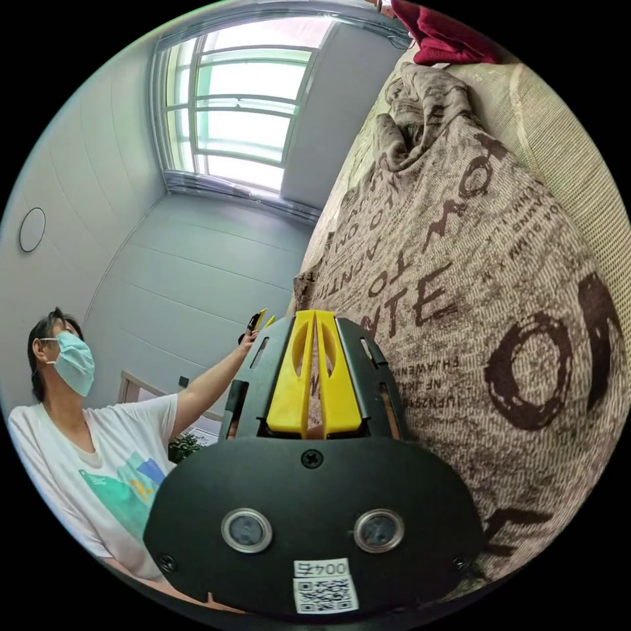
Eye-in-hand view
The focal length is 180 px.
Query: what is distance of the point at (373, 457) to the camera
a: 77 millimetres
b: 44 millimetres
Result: b
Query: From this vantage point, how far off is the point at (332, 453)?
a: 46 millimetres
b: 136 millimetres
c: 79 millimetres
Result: a
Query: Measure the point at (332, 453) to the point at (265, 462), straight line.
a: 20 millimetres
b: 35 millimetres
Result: a
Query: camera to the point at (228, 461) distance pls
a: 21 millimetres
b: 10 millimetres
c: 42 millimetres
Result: c
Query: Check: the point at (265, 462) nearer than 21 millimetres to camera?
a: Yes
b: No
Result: b
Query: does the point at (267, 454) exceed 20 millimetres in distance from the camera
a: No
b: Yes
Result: b
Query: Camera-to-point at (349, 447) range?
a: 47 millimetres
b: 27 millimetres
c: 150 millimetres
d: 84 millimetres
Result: a
